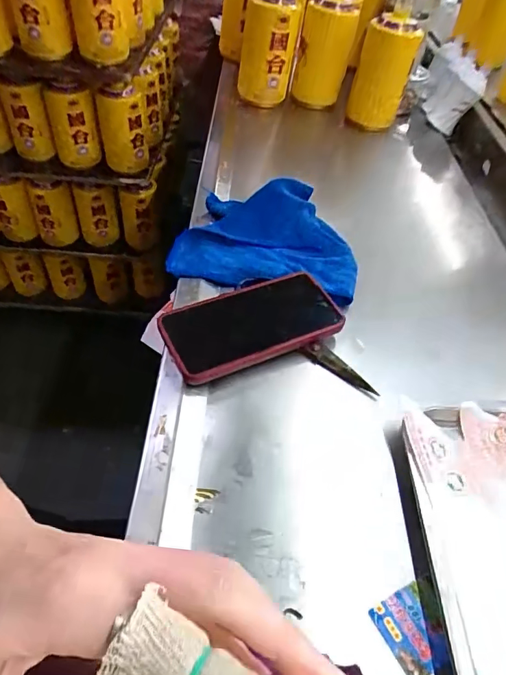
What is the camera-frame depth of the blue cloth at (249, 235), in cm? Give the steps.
Edge pixels: (172, 243), (357, 276)
Real span parallel to the image plane ≈ 21.8 cm
Apparent span = √((357 - 172)² + (276 - 243)²) = 188 px
Focal length ≈ 460 px
Distance = focal length × real span / apparent span = 460 × 21.8 / 188 = 53.3 cm
